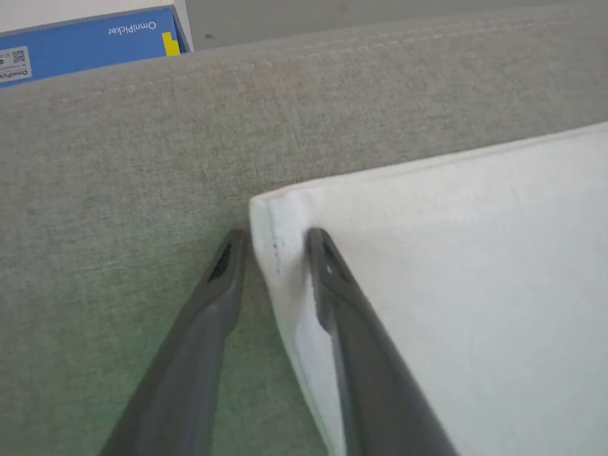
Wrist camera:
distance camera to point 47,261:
3 inches.
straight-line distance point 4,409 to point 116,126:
4 inches.
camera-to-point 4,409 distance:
3 inches.
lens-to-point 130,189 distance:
4 inches.
